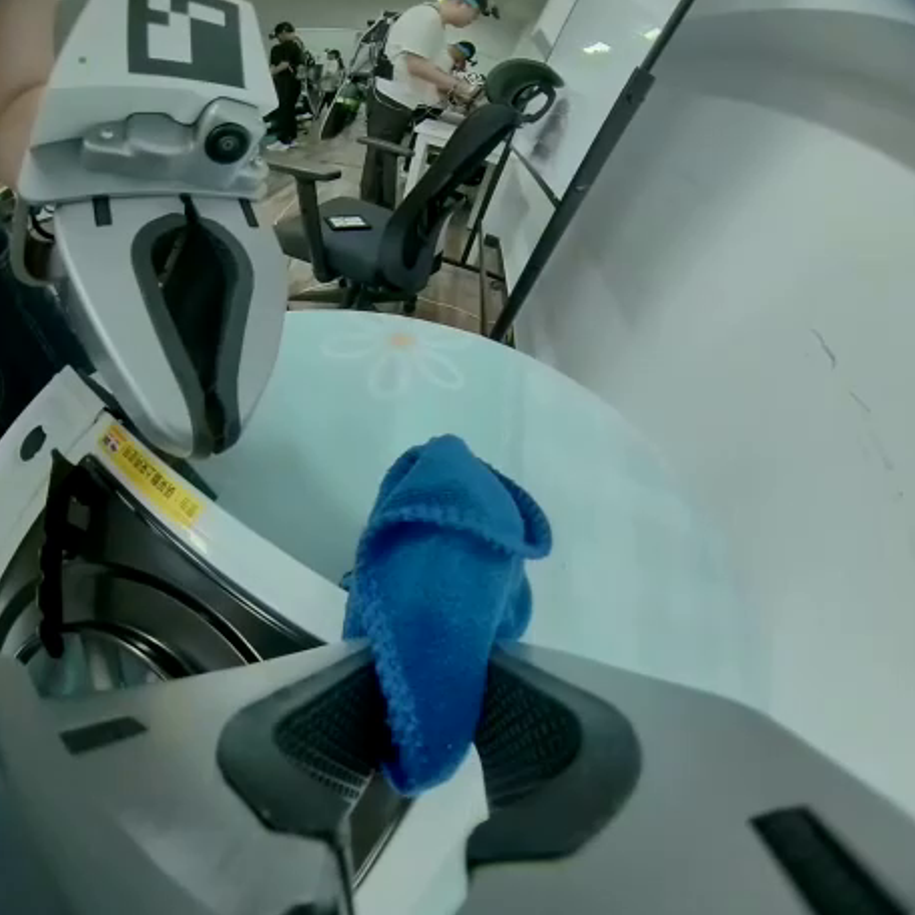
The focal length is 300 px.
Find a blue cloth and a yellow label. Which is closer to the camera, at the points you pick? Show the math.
Blue cloth: at (436, 582), depth ~ 8.3 cm
Yellow label: at (173, 500), depth ~ 10.7 cm
Compare the depths: 8.3 < 10.7
Answer: blue cloth
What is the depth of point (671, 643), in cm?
23.1
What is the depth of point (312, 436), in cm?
22.5
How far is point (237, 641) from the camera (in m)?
0.09
